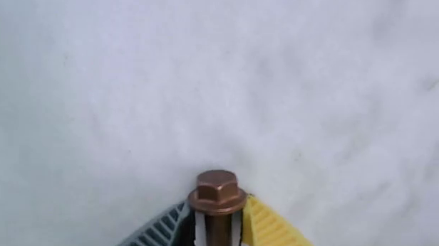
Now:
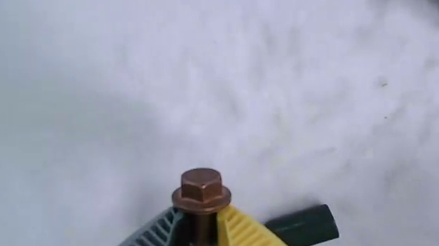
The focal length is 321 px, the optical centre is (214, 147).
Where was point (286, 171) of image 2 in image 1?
[330, 228]
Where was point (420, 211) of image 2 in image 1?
out of view
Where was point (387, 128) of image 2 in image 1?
out of view
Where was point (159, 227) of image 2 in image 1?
on the gripper
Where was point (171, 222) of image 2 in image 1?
on the gripper
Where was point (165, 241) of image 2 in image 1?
on the gripper
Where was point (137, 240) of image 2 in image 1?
on the gripper
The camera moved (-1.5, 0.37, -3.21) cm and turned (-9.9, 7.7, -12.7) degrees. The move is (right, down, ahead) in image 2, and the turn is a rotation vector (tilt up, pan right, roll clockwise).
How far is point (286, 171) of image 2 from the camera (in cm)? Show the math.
Match in image 1: (330, 228)
Lens distortion: small
Without the rotation = (330, 228) rotated by (9.9, -7.7, 12.7) degrees = (267, 187)
Disparity in x = 267 − 286 = -19 px
Pixels from centre = 267 − 214 = 53 px
Depth = (focal length × move right − pixels from centre × move ahead) / disparity = (321 × (-1.5) − 53 × (-3.21)) / (-19) = (-481.5 − (-170.13)) / (-19) = -311.37 / (-19) = 16.4 cm
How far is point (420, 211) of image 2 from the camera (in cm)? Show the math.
Match in image 1: out of view, so can't triangulate
Estimated depth ≈ 16.8 cm
